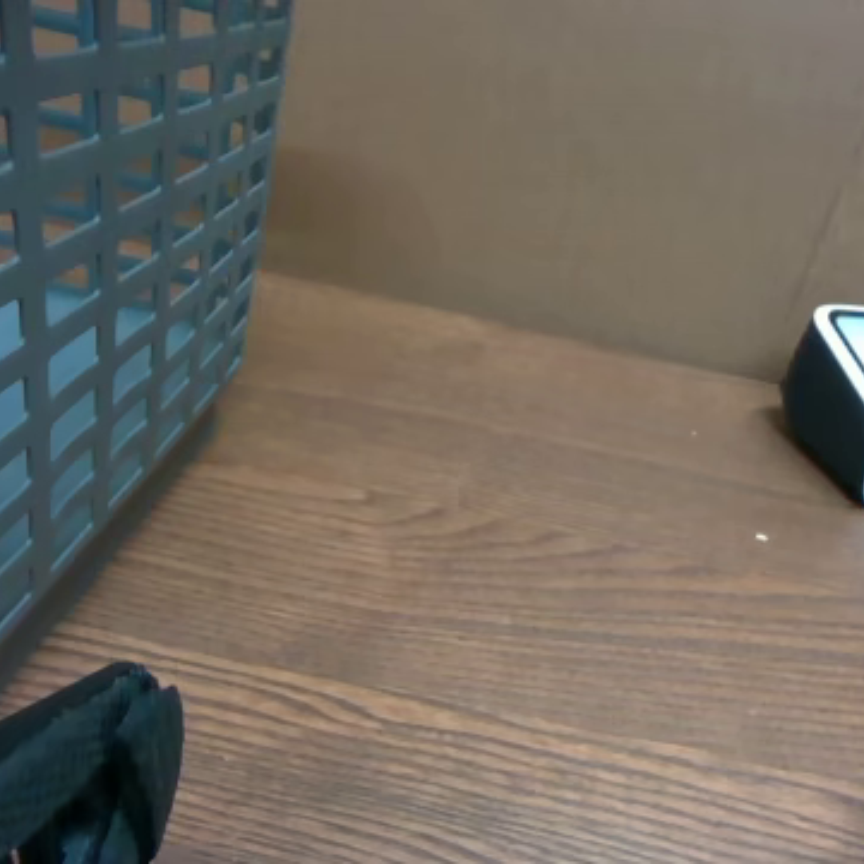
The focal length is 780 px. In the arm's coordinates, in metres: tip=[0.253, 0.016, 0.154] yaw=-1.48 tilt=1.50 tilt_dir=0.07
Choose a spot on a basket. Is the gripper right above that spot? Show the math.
Basket: pixel (20, 145)
Spot straight below the gripper: below the image
Gap right in the image ≈ -0.125 m
Gap up in the image ≈ 0.121 m
Image right, in the arm's axes = (cos(yaw), sin(yaw)) = (cos(-1.48), sin(-1.48)) = (0.091, -0.996)
Image up, in the arm's axes = (-sin(yaw), cos(yaw)) = (0.996, 0.091)
Move = gap right × image right + gap up × image up = -0.125 × (0.091, -0.996) + 0.121 × (0.996, 0.091) = (0.109, 0.136) m
Goal = tip + move = (0.253, 0.016) + (0.109, 0.136) = (0.362, 0.152) m
Length of the move = √(0.109² + 0.136²) = 0.174 m
Lined up (within 0.02 m)? 0.174 ≥ 0.02, so no
